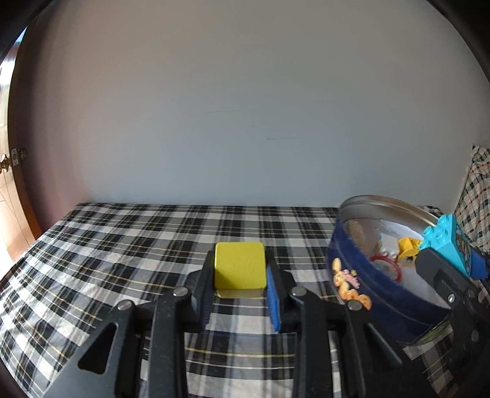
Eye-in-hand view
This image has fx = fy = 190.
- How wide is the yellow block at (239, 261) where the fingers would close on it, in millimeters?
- 28mm
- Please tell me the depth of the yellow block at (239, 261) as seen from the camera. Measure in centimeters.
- 10.1cm
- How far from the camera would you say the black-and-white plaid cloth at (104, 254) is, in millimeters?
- 233mm
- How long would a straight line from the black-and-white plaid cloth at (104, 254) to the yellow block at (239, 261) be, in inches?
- 10.0in
